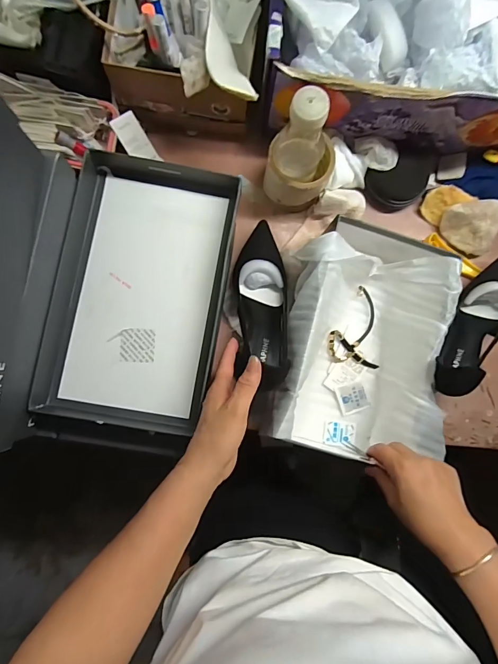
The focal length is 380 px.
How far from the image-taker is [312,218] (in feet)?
1.882

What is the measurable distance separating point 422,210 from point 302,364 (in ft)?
1.059

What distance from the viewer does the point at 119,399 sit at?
17.55 inches

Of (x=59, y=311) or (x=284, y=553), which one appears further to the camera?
(x=59, y=311)

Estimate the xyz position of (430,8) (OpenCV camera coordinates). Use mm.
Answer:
(229, -406, 478)

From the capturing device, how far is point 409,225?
601 millimetres

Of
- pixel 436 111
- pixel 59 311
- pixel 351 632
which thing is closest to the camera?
pixel 351 632

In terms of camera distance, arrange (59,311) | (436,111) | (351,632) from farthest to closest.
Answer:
1. (436,111)
2. (59,311)
3. (351,632)

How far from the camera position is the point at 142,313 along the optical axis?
459 mm

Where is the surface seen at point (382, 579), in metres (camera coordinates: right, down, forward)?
(0.116, 0.215, 0.331)

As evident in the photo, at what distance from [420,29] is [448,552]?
2.051 ft

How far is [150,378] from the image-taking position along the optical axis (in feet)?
1.485

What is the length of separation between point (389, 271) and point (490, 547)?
13.53 inches

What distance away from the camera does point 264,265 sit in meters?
0.521

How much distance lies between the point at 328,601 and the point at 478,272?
1.660ft

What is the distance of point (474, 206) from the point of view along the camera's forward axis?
555mm

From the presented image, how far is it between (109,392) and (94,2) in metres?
0.463

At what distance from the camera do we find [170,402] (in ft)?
1.475

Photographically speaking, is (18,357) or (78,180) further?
(78,180)

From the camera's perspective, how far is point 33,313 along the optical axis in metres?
0.391

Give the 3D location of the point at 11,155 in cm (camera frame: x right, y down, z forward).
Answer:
(-20.1, -14.9, 32.2)

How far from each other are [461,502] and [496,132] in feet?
1.599

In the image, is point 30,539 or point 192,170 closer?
point 192,170
